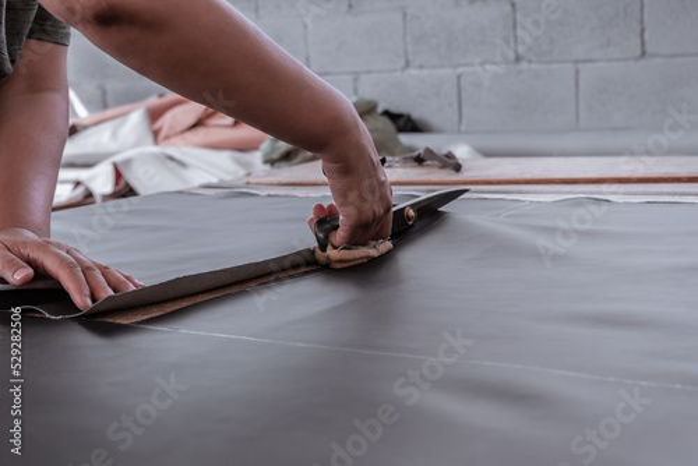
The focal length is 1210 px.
[request] In this picture, how far from the camera is the dark object on floor at pixel <426, 159> in meters? Roughly is fine.
[reply] 2.8m
[request] In this picture, how far from the camera is the pink fabric in meters? Roughly is fine.
[reply] 4.2m
[request] In this picture, how far from the camera is the surface at <510, 71> in meters? Roughly is fine.
[reply] 4.1m
